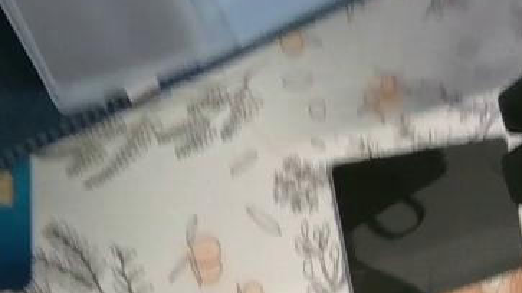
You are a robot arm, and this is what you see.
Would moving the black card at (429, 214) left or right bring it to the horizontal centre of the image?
left
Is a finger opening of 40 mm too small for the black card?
yes
